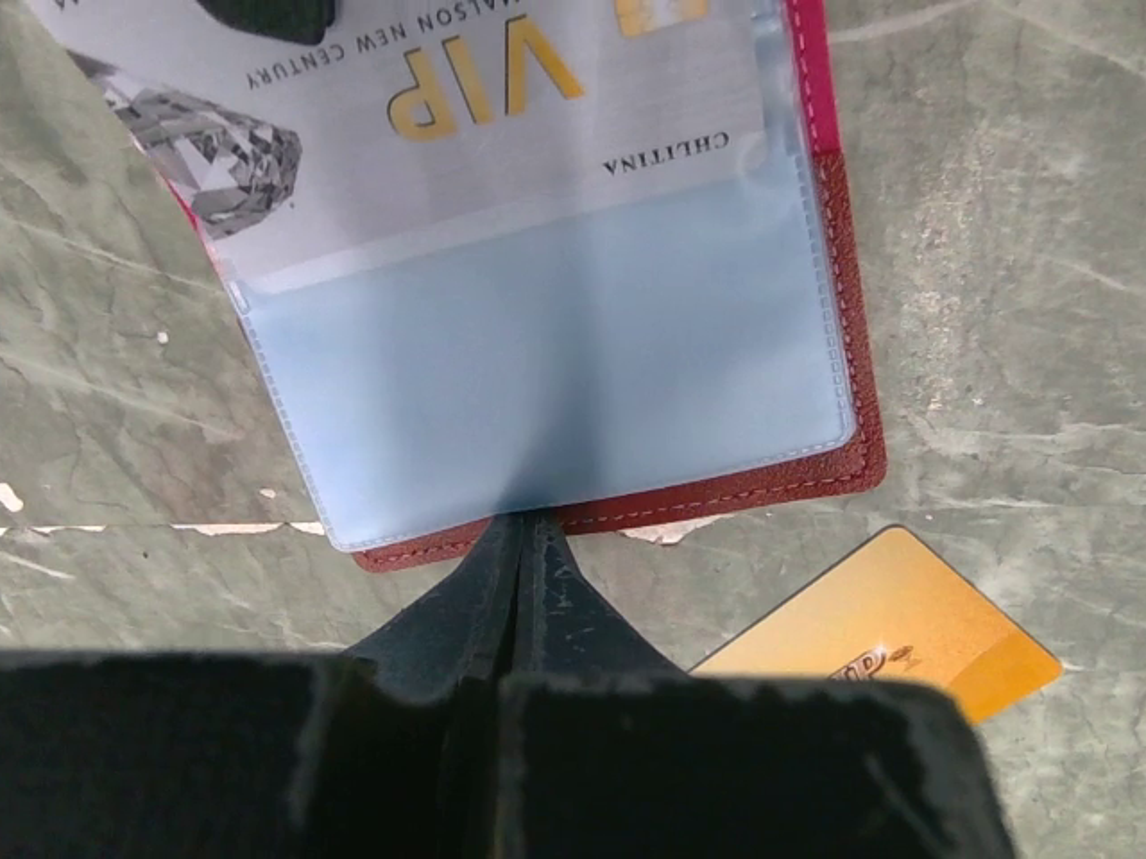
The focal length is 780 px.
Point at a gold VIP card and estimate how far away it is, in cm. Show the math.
Position in the image: (477, 117)
Endpoints: (142, 145), (765, 145)
Span in the image = 765 - 142 = 623 px
Actual span ≈ 8.5 cm
Depth = focal length × actual span / span in the image = 780 × 8.5 / 623 = 10.6 cm
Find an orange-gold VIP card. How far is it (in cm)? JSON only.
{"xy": [889, 621], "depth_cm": 15.6}
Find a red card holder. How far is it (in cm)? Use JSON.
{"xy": [840, 473], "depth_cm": 13.4}
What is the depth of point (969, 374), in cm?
13.0
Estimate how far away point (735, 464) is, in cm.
12.7
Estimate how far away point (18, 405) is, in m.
0.155
